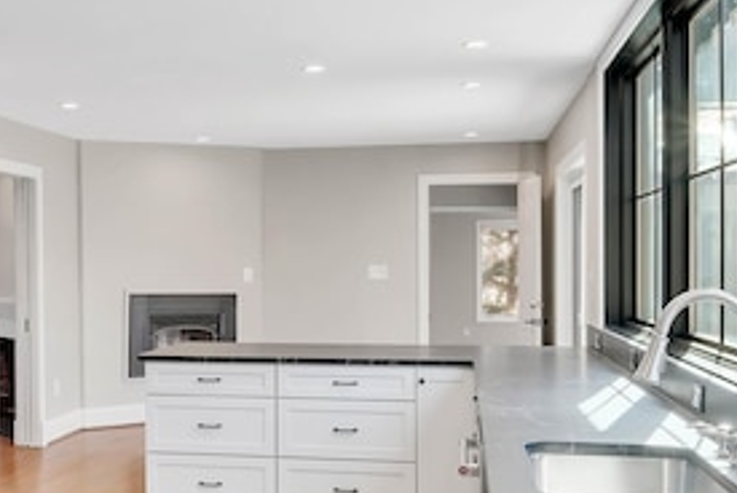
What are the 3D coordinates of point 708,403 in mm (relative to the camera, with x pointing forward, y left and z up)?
(2832, -859, -409)

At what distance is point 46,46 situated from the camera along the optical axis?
4.45m

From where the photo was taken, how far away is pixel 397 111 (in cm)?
673

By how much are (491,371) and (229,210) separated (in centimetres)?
452

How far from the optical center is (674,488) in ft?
8.08

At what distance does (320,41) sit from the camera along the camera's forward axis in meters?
4.61

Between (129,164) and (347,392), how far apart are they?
3.84 metres

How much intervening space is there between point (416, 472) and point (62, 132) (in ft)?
13.1

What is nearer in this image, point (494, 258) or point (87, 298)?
point (87, 298)

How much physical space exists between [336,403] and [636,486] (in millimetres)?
2308

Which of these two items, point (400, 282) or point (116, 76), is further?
point (400, 282)

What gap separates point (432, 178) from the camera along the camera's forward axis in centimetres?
857

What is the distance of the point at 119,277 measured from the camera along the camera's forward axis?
306 inches

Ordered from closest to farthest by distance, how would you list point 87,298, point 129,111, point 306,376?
point 306,376 < point 129,111 < point 87,298

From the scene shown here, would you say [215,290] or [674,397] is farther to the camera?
[215,290]

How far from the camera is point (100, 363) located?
7.65m

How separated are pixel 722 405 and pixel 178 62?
10.3 ft

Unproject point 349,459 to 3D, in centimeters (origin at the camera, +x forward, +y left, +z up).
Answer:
(469, 9, -97)

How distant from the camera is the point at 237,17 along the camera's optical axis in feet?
13.4

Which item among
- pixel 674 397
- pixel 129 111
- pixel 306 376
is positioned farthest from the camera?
pixel 129 111

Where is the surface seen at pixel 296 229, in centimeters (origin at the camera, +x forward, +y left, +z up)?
(852, 61, 14)

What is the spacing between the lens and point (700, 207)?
378 centimetres

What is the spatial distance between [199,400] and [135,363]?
3308 millimetres
